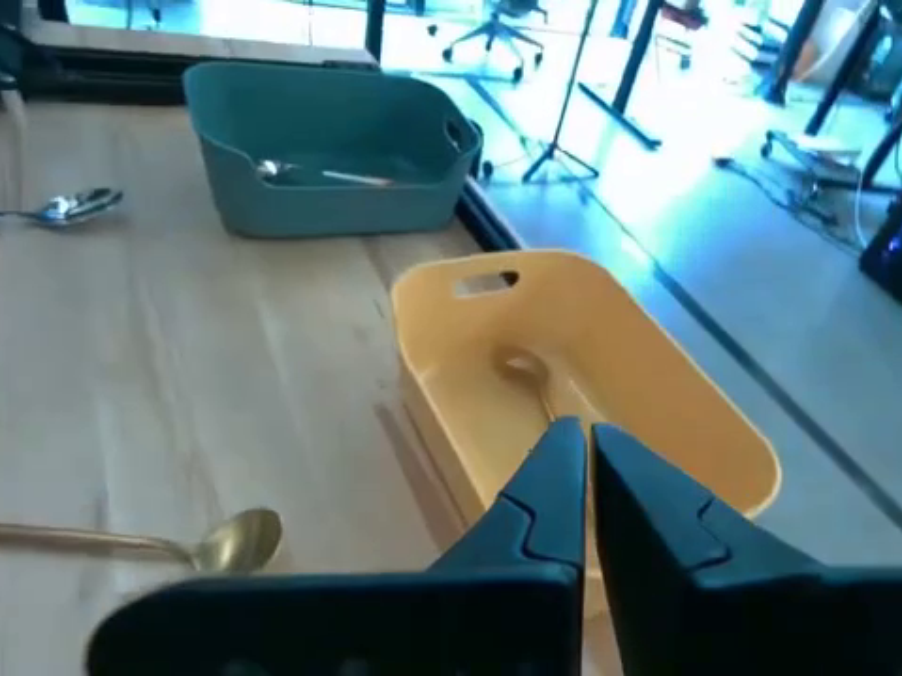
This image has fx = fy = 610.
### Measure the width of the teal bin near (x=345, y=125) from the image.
I'd say 8.1 in.

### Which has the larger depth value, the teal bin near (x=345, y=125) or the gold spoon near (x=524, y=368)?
I think the teal bin.

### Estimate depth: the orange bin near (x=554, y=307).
Depth: 16.3 in.

